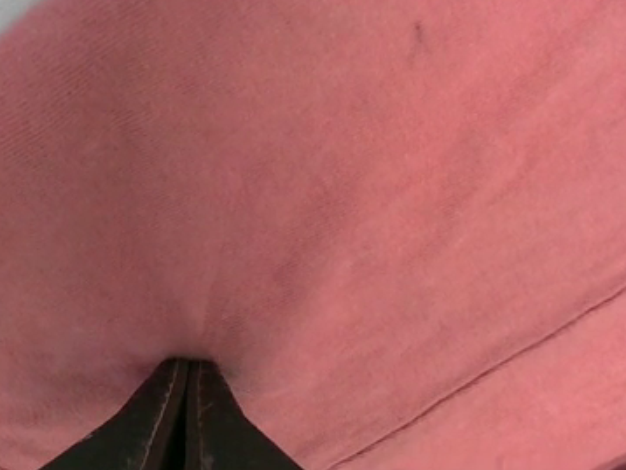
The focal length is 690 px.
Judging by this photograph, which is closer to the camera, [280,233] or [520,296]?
[280,233]

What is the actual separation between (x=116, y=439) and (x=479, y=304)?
92 millimetres

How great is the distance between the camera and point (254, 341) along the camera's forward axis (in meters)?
0.144

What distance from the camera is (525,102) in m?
0.133

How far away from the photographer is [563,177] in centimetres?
14.5

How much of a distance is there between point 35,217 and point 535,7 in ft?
0.303

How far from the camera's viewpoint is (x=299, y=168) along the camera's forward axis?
0.126 meters

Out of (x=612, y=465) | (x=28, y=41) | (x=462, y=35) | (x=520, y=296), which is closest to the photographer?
(x=28, y=41)

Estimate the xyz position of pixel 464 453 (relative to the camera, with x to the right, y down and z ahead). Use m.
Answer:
(0.041, 0.059, 0.187)

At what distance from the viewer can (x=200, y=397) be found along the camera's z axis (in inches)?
4.47

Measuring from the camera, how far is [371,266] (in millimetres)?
143

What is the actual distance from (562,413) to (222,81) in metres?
0.131

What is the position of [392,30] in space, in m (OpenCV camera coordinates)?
(0.013, -0.033, 0.117)

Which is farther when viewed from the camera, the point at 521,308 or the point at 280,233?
the point at 521,308

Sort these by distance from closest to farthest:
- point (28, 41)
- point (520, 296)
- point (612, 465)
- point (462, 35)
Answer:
point (28, 41) < point (462, 35) < point (520, 296) < point (612, 465)

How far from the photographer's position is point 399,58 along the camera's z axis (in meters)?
0.121

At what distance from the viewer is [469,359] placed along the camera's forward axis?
0.546ft

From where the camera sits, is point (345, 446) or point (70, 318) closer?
point (70, 318)

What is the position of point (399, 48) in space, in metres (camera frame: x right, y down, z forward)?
(0.014, -0.031, 0.120)

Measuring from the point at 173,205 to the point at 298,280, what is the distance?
3.1 centimetres

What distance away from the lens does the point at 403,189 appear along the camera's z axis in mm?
135

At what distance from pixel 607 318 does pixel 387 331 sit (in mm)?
56
